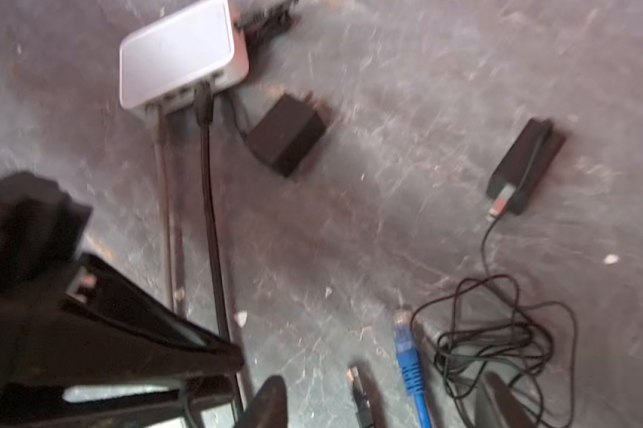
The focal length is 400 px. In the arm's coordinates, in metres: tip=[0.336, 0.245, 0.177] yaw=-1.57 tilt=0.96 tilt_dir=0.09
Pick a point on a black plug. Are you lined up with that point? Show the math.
Black plug: at (362, 397)
Going straight down, the gripper lands at: (407, 396)
Offset right in the image ≈ -0.026 m
Offset up in the image ≈ 0.000 m
Image right, in the arm's axes = (cos(yaw), sin(yaw)) = (cos(-1.57), sin(-1.57)) = (0.001, -1.000)
Image up, in the arm's axes = (-sin(yaw), cos(yaw)) = (1.000, 0.001)
Move = offset right × image right + offset up × image up = -0.026 × (0.001, -1.000) + 0.000 × (1.000, 0.001) = (0.000, 0.026) m
Target = tip + move = (0.336, 0.245) + (0.000, 0.026) = (0.336, 0.271) m
Distance to move = √(0.000² + 0.026²) = 0.026 m
Lined up (within 0.02 m)? 0.026 ≥ 0.02, so no
